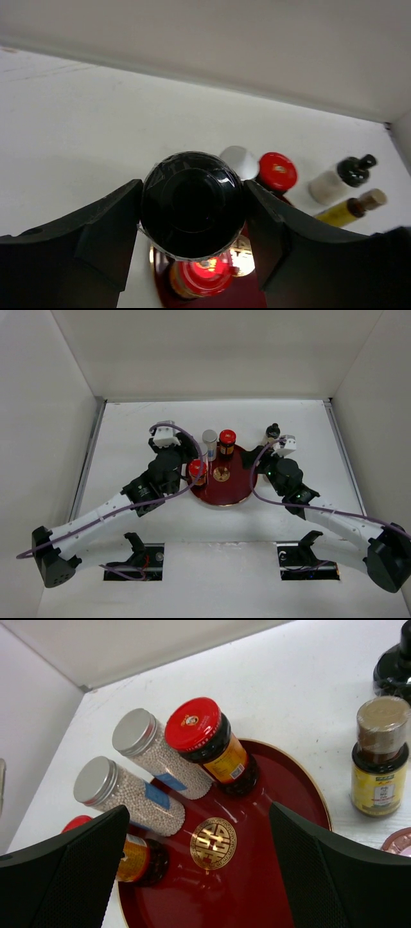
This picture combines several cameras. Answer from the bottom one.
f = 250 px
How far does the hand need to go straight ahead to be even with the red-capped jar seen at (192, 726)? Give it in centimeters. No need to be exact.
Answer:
Around 12 cm.
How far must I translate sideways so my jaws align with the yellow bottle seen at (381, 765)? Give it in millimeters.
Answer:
133 mm right.
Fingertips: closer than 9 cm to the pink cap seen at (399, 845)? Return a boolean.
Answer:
False
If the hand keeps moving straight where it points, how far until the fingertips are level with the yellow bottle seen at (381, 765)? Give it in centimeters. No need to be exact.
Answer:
Around 4 cm.
